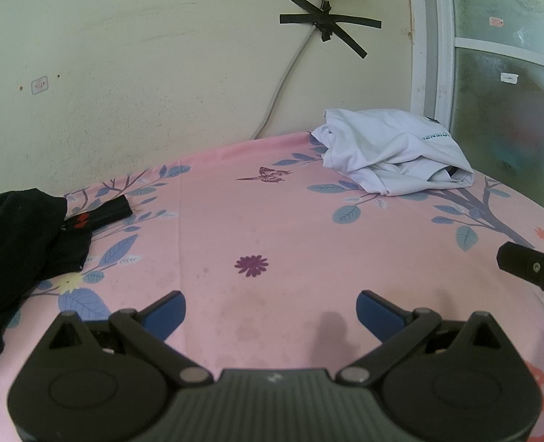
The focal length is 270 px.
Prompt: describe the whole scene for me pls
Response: A black two-fingered gripper is in the foreground over a flat surface covered in a pink sheet with leaves and flowers. A bunched white cloth lies toward the back right and a black fabric item is at the left edge. Behind them is a cream wall with a cable held by black tape, and a frosted glass panel at the right.

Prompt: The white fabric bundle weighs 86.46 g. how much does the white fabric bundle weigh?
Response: The white fabric bundle weighs 86.46 g.

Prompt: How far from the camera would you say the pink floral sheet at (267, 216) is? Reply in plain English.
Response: Estimated at 29.7 cm.

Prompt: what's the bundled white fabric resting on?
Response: It's resting on a pink sheet with a floral and leaf print.

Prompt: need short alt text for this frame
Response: Wrist-camera view of a black gripper over a pink floral sheet, with white and black fabric items near the edges.

